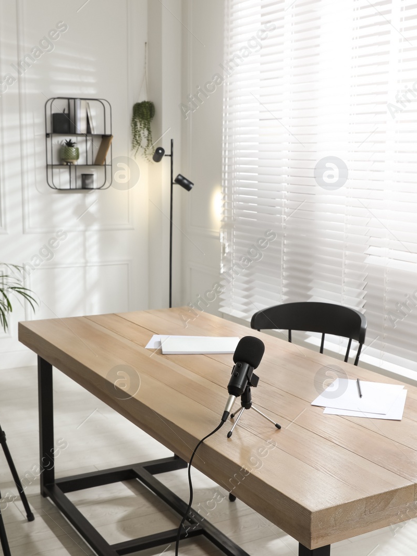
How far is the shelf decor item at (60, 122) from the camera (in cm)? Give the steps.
Opposite edges: (62, 112), (62, 133)
True size parallel to the image plane ≈ 15.5 cm
Size in the image = 133 - 112 = 21 px
Focal length ≈ 680 px
Distance from the camera = focal length * true size / size in the image = 680 * 15.5 / 21 = 501.9 cm
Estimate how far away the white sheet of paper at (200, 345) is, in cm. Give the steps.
Opposite edges: (160, 345), (237, 345)
True size parallel to the image plane ≈ 27.3 cm
Size in the image = 237 - 160 = 77 px
Distance from the camera = focal length * true size / size in the image = 680 * 27.3 / 77 = 241.1 cm
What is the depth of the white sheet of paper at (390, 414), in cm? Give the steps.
Opposite edges: (323, 413), (406, 394)
True size parallel to the image plane ≈ 22.8 cm
Size in the image = sqrt((406 - 323)^2 + (413 - 394)^2) = 85 px
Distance from the camera = focal length * true size / size in the image = 680 * 22.8 / 85 = 182.4 cm
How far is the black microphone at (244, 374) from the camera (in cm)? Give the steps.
Opposite edges: (243, 337), (227, 418)
True size parallel to the image plane ≈ 20.0 cm
Size in the image = sqrt((243 - 227)^2 + (418 - 337)^2) = 83 px
Distance from the camera = focal length * true size / size in the image = 680 * 20.0 / 83 = 163.9 cm
